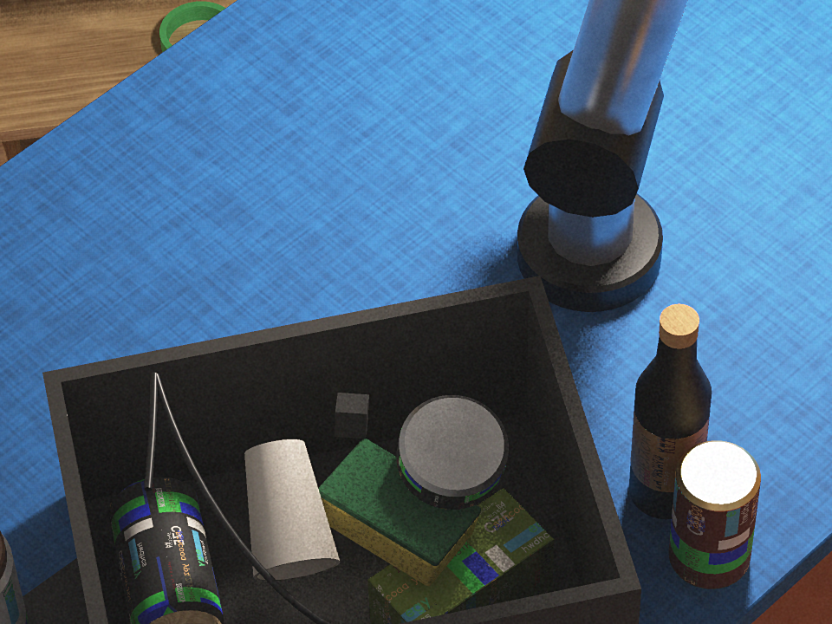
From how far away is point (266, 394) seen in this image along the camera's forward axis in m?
2.352

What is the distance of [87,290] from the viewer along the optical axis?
254.7 centimetres

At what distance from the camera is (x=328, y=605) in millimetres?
2345

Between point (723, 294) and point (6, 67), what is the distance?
1197mm

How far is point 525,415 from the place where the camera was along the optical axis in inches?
96.57

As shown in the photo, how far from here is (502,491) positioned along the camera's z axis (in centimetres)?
231.7

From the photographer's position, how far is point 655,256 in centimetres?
251.5

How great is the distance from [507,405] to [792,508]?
25.0 cm

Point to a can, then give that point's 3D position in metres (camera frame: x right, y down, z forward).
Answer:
(713, 514), at (0.229, 0.156, 2.259)

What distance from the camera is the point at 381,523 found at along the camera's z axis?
88.17 inches

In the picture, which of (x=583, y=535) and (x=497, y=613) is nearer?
(x=497, y=613)

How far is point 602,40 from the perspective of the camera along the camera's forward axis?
2286 mm

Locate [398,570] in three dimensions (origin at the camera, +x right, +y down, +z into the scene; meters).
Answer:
(-0.014, 0.201, 2.275)

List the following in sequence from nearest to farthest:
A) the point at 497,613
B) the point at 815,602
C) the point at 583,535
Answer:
1. the point at 497,613
2. the point at 583,535
3. the point at 815,602

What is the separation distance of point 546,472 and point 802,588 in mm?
1027

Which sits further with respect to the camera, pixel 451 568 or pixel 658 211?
pixel 658 211

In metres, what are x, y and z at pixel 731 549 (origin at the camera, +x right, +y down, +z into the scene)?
(0.248, 0.186, 2.302)

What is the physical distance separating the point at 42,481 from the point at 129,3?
117.5cm
